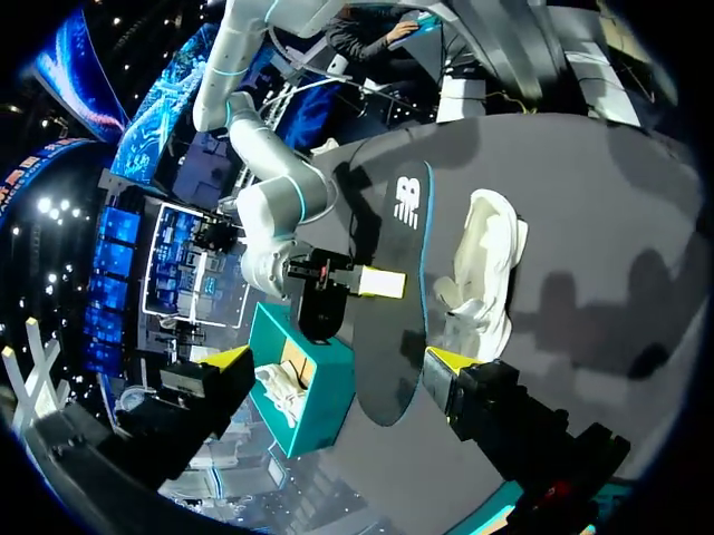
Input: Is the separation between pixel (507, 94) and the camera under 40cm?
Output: Nope.
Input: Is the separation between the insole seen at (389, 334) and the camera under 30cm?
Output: Yep.
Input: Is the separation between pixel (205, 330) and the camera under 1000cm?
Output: Yep.
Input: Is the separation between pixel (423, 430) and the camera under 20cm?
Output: Nope.
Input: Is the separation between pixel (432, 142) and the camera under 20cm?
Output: Nope.
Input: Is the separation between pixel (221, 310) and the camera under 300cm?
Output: Nope.
